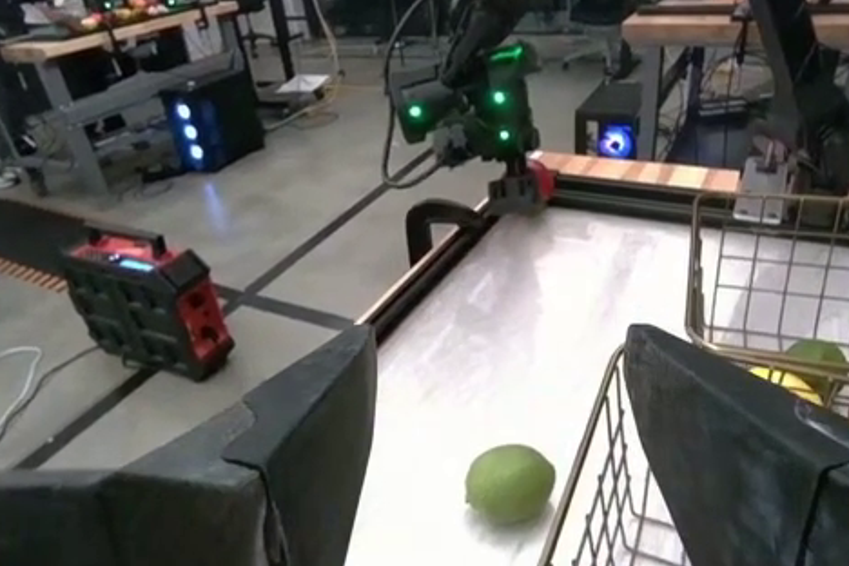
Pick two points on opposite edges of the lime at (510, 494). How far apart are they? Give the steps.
Real size ≈ 5.4 cm
Edge pixels: (510, 445), (510, 528)
Size in pixels = 528 − 445 = 83 px
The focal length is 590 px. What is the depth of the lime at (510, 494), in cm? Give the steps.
Distance = focal length × real size / size in pixels = 590 × 5.4 / 83 = 38.4 cm
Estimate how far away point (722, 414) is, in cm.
7.4
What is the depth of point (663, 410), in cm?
9.0
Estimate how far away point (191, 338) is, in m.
1.76
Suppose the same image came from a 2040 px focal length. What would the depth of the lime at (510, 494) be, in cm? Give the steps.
Distance = focal length × real size / size in pixels = 2040 × 5.4 / 83 = 132.7 cm
